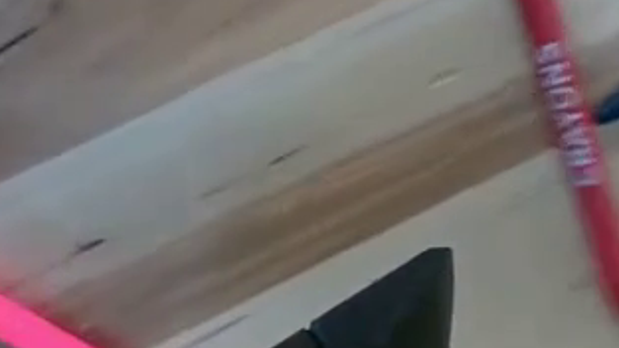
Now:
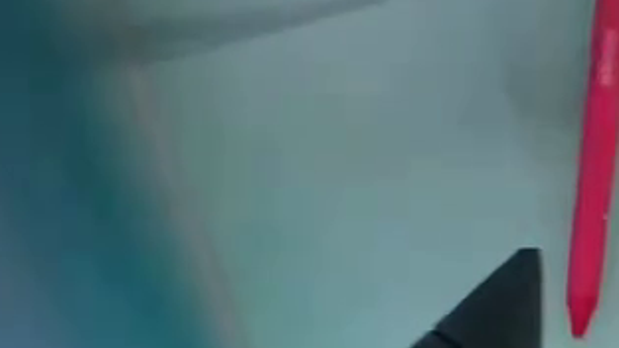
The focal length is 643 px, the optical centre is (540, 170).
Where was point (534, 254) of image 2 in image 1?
on the gripper
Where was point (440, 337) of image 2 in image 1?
on the gripper
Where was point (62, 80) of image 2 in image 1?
out of view
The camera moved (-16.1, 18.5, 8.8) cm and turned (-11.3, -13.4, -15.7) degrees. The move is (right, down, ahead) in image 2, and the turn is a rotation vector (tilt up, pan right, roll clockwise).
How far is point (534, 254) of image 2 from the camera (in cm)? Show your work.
Same point in image 1: it moves with the camera, so can't triangulate
Depth ≈ 10.4 cm
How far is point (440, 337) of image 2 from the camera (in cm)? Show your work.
Same point in image 1: it moves with the camera, so can't triangulate
Depth ≈ 7.3 cm
